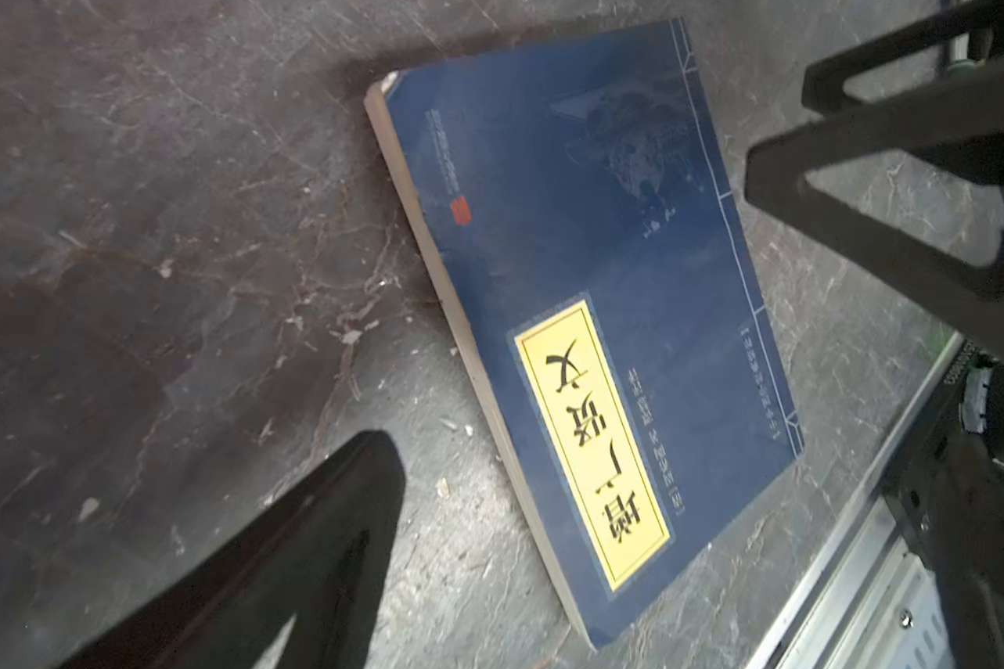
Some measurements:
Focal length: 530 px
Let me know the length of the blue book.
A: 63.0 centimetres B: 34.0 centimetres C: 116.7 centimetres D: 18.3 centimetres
D: 18.3 centimetres
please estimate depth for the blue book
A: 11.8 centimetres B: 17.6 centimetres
B: 17.6 centimetres
